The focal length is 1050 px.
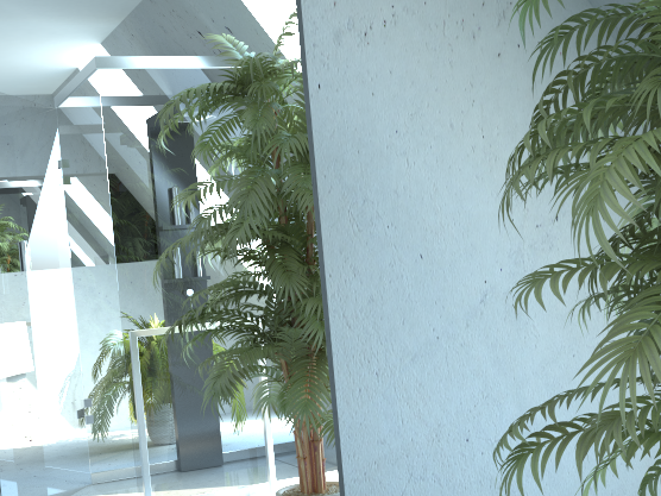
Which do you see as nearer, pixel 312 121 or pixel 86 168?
pixel 86 168

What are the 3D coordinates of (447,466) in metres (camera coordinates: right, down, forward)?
(0.32, 0.59, 2.86)

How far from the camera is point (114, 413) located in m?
2.49

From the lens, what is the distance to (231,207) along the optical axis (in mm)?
2648

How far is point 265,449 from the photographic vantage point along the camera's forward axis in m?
2.65

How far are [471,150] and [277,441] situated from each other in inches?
37.9

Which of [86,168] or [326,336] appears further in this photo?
[326,336]

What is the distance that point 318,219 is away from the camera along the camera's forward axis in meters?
2.75

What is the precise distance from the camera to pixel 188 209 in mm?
2600

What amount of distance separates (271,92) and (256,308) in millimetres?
555

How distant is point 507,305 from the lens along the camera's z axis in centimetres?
296

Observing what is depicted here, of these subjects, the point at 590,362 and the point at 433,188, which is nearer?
the point at 590,362

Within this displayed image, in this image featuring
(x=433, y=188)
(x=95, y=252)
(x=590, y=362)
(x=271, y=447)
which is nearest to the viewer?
(x=590, y=362)

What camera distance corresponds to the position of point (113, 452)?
8.16ft

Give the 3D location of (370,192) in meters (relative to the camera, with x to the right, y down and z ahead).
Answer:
(0.10, -0.15, 2.80)

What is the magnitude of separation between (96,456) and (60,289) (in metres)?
0.41

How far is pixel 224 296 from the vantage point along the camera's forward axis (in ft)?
8.62

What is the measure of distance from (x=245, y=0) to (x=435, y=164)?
670mm

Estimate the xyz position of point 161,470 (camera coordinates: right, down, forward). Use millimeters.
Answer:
(-413, 542, 2535)

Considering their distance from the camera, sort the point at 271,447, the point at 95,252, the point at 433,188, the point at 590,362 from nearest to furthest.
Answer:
the point at 590,362, the point at 95,252, the point at 271,447, the point at 433,188

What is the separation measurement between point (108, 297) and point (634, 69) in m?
1.29

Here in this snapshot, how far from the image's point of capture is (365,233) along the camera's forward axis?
2.79m

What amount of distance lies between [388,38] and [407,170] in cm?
35
